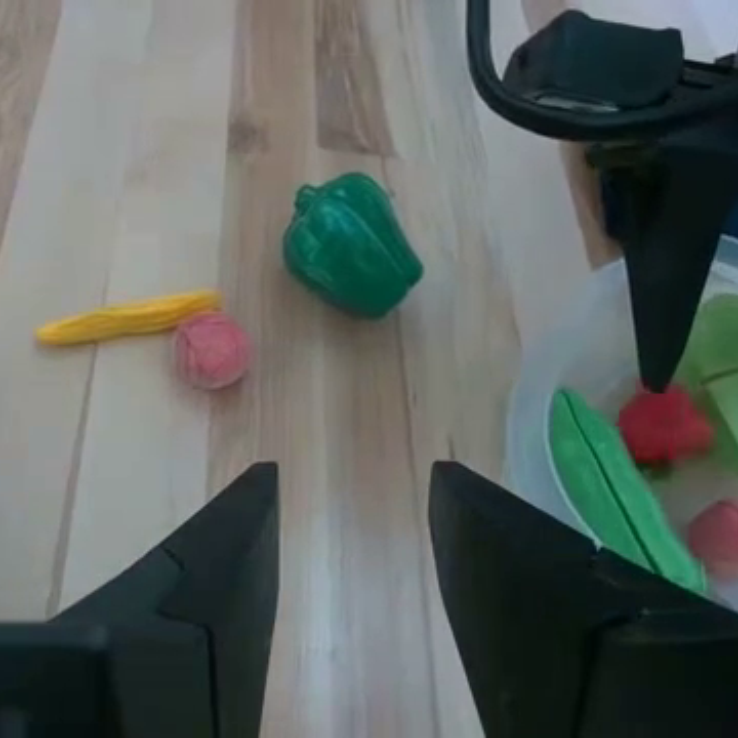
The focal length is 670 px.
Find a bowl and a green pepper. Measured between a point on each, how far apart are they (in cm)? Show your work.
Bowl: pixel (581, 359), depth ≈ 24.5 cm
Green pepper: pixel (347, 253), depth ≈ 24.9 cm
Difference in the image plane ≈ 9.5 cm
Depth difference = 24.9 − 24.5 = 0.4 cm
Distance = √(difference in the image plane² + depth difference²) = √(9.5² + 0.4²) = 9.5 cm
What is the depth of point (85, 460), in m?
0.232
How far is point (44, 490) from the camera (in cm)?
22.5
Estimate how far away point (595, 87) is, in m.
0.167
